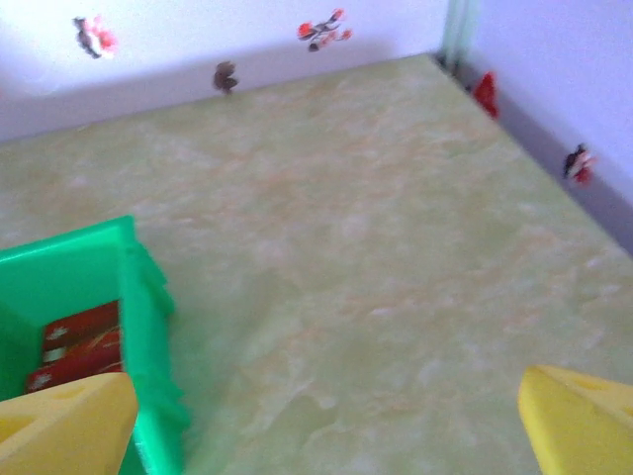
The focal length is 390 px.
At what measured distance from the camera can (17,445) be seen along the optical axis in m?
0.06

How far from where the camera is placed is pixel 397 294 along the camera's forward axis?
11.89 inches

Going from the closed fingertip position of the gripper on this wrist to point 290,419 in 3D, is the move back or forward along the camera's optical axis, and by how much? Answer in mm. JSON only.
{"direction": "forward", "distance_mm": 156}

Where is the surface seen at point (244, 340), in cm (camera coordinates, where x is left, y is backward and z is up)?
(5.5, -28.6, -7.6)

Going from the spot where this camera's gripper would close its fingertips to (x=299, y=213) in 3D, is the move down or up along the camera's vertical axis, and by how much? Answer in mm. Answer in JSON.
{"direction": "up", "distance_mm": 60}

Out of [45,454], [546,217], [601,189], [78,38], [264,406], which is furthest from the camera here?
[78,38]

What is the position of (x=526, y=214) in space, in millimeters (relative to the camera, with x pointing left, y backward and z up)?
(-187, -344, 22)

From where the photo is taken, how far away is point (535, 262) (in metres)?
0.31

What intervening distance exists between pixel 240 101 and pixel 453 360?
0.40 metres

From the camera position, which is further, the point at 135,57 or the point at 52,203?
the point at 135,57

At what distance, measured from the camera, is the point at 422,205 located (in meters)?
0.36

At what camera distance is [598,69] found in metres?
0.35

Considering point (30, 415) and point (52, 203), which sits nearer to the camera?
point (30, 415)

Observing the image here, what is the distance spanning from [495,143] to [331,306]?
260 millimetres

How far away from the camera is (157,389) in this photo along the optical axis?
203mm

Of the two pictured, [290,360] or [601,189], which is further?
[601,189]

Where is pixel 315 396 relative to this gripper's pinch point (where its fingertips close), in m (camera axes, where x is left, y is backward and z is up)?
(0.005, -0.164, -0.069)

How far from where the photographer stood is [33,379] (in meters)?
0.27

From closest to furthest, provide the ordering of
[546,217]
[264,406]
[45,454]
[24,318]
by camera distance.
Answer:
[45,454] < [264,406] < [24,318] < [546,217]

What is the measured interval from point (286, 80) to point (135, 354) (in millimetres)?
426

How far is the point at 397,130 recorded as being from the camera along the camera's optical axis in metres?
0.43

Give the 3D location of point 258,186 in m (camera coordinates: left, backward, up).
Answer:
(0.062, -0.392, 0.052)

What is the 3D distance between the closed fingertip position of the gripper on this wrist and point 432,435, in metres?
0.18

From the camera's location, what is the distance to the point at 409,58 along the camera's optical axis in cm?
53.8

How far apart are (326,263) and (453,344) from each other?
0.383 ft

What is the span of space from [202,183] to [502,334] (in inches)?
12.22

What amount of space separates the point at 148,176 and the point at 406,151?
0.28 metres
